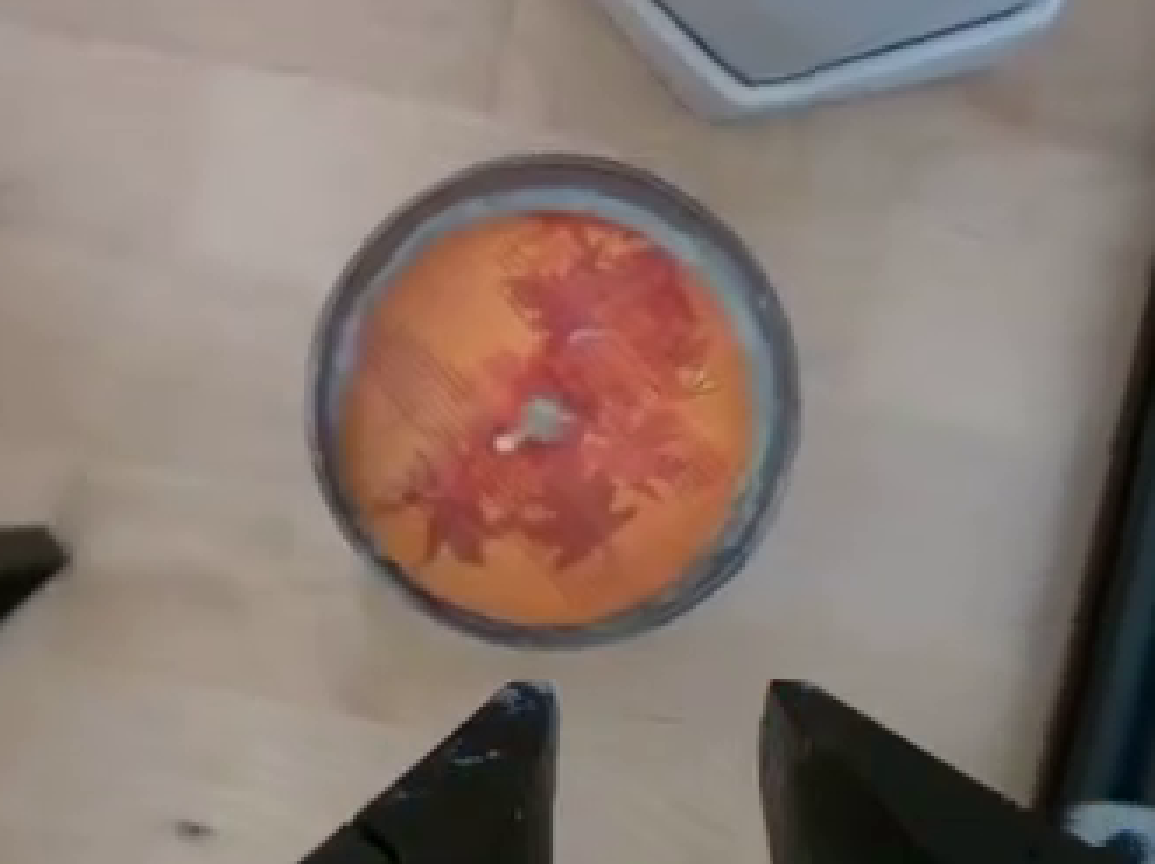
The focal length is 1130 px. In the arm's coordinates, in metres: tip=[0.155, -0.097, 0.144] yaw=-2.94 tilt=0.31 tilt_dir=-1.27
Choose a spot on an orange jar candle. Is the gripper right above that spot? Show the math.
Orange jar candle: at (554, 404)
Spot straight below the gripper: (624, 619)
Offset right in the picture ≈ -0.012 m
Offset up in the picture ≈ 0.036 m
Picture right, in the arm's axes = (cos(yaw), sin(yaw)) = (cos(-2.94), sin(-2.94)) = (-0.980, -0.200)
Picture up, in the arm's axes = (-sin(yaw), cos(yaw)) = (0.200, -0.980)
Move = offset right * picture right + offset up * picture up = -0.012 * (-0.980, -0.200) + 0.036 * (0.200, -0.980) = (0.019, -0.033) m
Goal = tip + move = (0.155, -0.097) + (0.019, -0.033) = (0.174, -0.130) m
Length of the move = sqrt(0.019^2 + (-0.033)^2) = 0.038 m
Lined up (within 0.02 m)? 0.038 >= 0.02, so no
